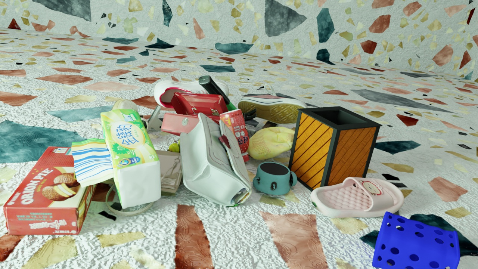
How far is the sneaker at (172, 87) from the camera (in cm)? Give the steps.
Opposite edges: (153, 94), (229, 93)
Actual size across the view ≈ 23.2 cm
Size in the image = √((229 − 153)² + (94 − 93)²) = 76 px
Focal length ≈ 340 px
Distance = focal length × actual size ÷ size in the image = 340 × 23.2 ÷ 76 = 103.8 cm
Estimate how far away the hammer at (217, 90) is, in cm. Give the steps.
Opposite edges: (198, 78), (253, 118)
Actual size across the view ≈ 20.2 cm
Size in the image = √((253 − 198)² + (118 − 78)²) = 68 px
Distance = focal length × actual size ÷ size in the image = 340 × 20.2 ÷ 68 = 101.0 cm
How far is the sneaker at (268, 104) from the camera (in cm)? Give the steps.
Opposite edges: (243, 96), (296, 122)
Actual size across the view ≈ 19.5 cm
Size in the image = √((296 − 243)² + (122 − 96)²) = 59 px
Distance = focal length × actual size ÷ size in the image = 340 × 19.5 ÷ 59 = 112.4 cm
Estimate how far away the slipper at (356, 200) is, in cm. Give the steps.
Opposite edges: (310, 198), (403, 196)
Actual size across the view ≈ 20.5 cm
Size in the image = √((403 − 310)² + (198 − 196)²) = 93 px
Distance = focal length × actual size ÷ size in the image = 340 × 20.5 ÷ 93 = 74.9 cm
